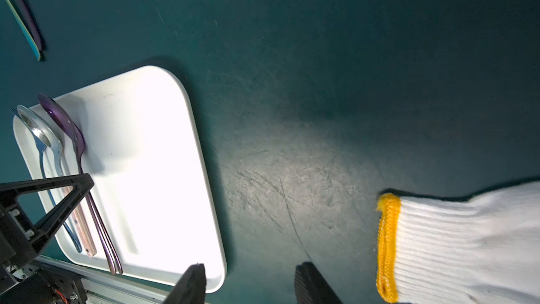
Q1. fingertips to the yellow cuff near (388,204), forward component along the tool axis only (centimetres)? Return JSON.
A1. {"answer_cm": 5.7}

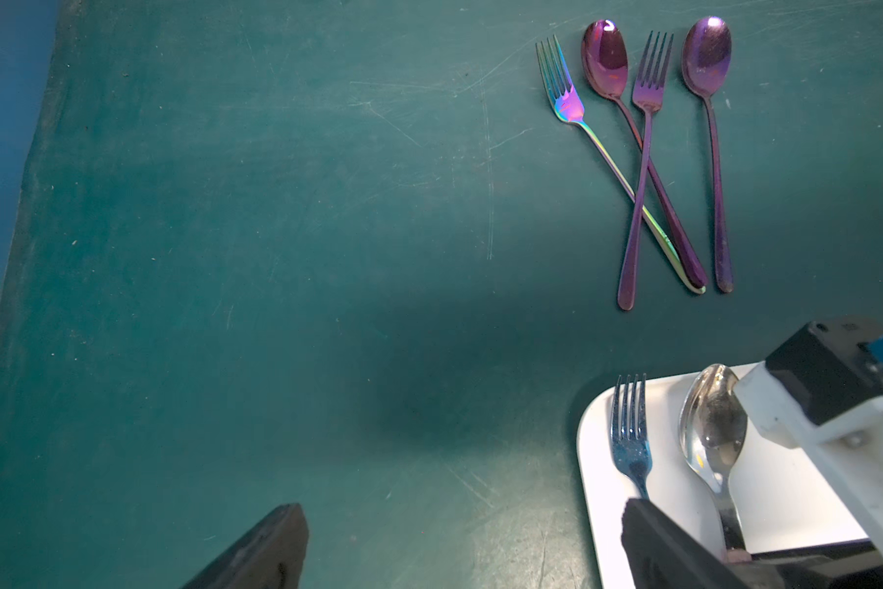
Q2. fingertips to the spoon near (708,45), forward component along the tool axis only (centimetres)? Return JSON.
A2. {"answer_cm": 24.9}

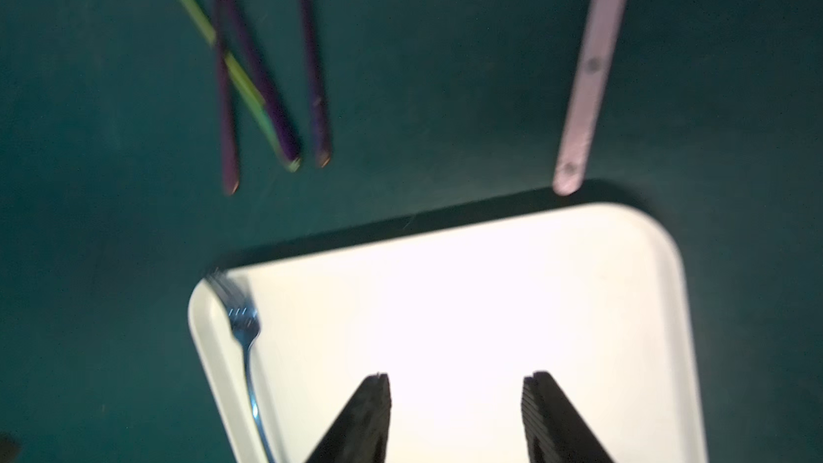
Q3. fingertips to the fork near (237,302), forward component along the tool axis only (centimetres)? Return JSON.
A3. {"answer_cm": 11.9}

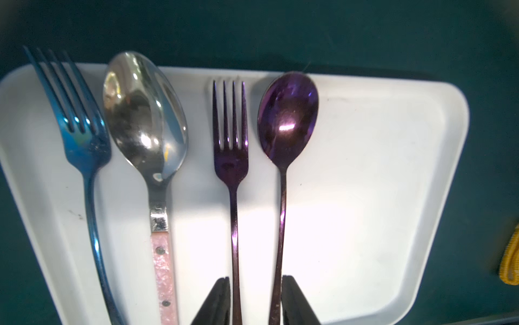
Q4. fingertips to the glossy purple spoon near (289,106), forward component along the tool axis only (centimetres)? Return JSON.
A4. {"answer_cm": 5.3}

